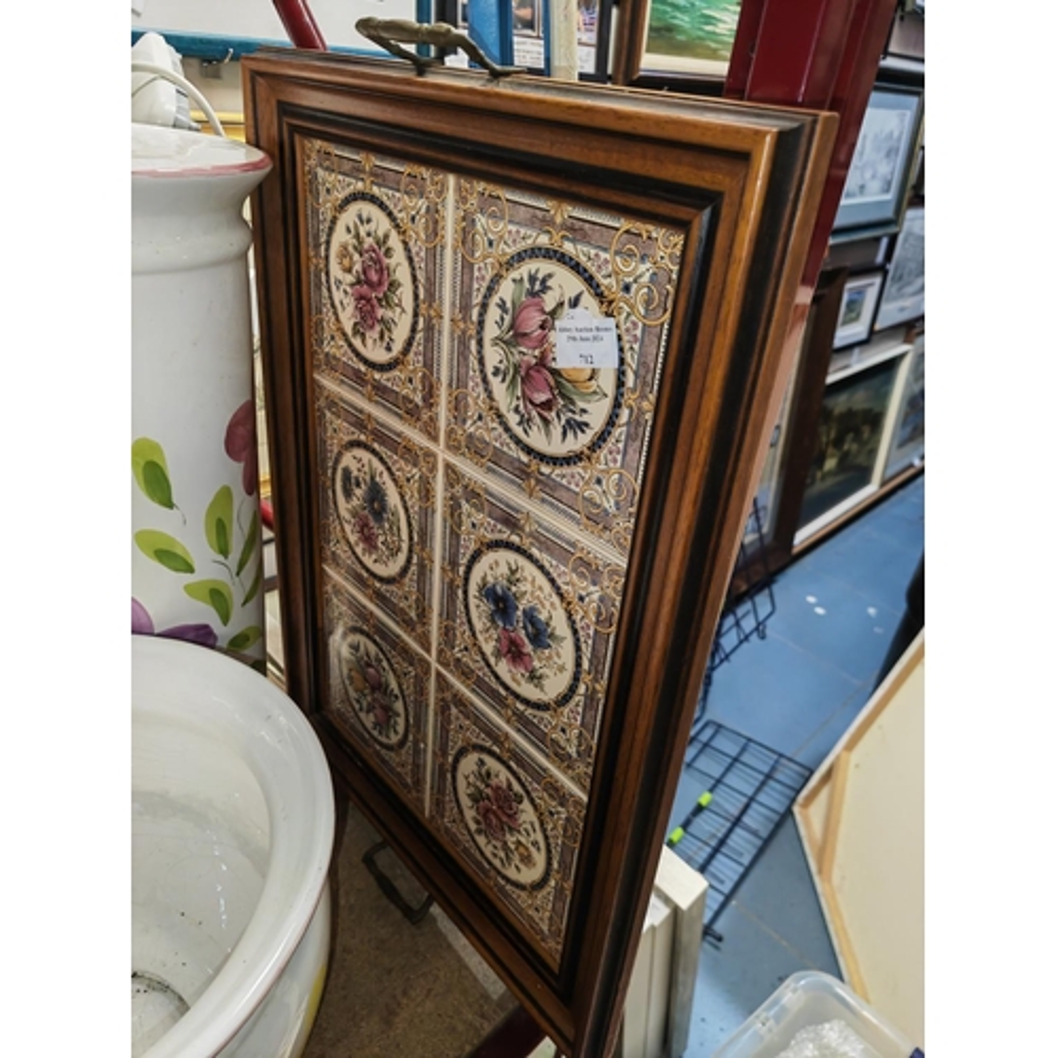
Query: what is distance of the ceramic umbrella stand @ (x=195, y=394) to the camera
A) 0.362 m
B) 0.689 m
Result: B) 0.689 m
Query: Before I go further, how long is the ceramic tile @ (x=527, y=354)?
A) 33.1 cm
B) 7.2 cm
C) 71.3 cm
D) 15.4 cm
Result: D) 15.4 cm
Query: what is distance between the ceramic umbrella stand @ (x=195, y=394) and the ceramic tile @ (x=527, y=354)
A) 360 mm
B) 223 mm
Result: B) 223 mm
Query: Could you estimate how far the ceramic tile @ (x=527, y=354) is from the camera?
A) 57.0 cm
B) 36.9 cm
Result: A) 57.0 cm
